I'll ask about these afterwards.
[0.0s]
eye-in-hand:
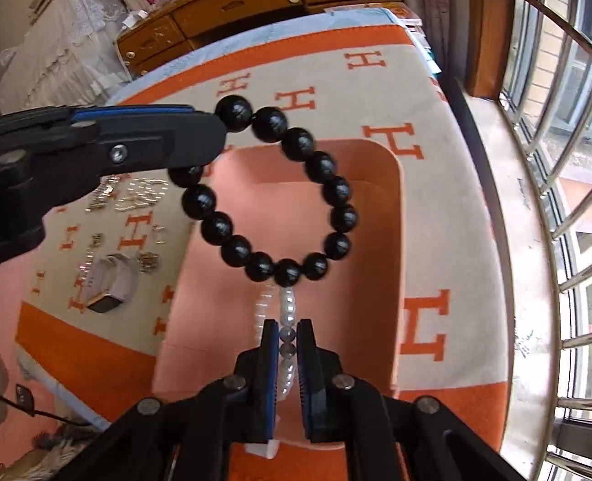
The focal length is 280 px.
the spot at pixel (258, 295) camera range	189 mm
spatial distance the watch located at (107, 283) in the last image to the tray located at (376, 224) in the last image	255 mm
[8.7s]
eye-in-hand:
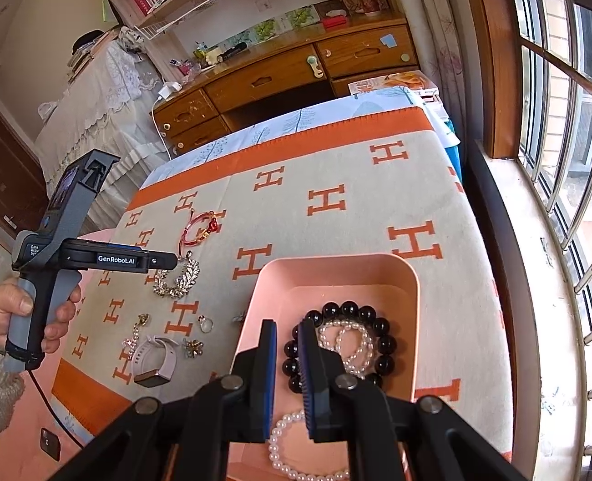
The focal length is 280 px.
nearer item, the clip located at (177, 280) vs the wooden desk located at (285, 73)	the clip
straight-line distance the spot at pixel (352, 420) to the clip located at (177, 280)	335 mm
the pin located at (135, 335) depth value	314 mm
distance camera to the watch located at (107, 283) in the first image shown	233 mm
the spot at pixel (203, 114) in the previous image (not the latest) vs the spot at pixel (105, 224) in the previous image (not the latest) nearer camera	the spot at pixel (203, 114) in the previous image (not the latest)
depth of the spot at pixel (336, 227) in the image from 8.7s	292 mm
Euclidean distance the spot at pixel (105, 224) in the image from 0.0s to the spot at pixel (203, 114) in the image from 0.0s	294 mm
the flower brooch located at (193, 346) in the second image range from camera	263 mm
